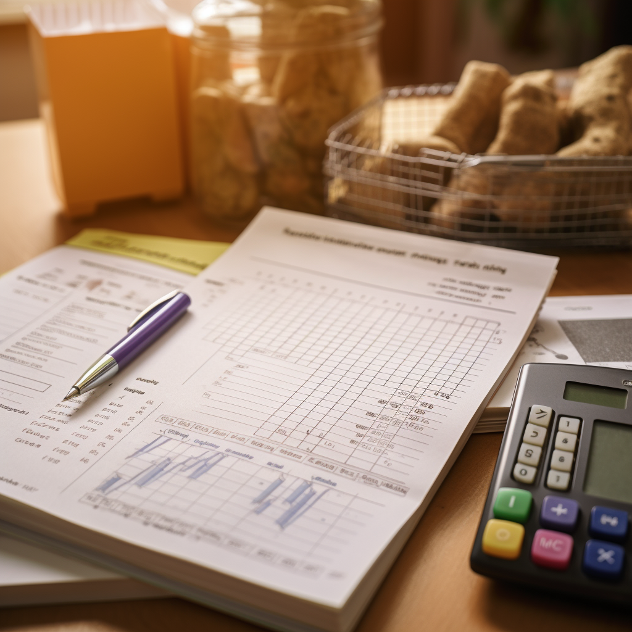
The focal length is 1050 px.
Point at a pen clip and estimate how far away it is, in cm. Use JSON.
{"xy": [152, 308], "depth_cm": 70.5}
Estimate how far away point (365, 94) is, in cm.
87.1
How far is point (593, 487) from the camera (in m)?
0.544
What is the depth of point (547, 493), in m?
0.543
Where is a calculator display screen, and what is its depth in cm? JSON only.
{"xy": [595, 394], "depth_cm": 59.2}
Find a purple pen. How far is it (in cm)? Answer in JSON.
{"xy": [133, 340], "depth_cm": 66.9}
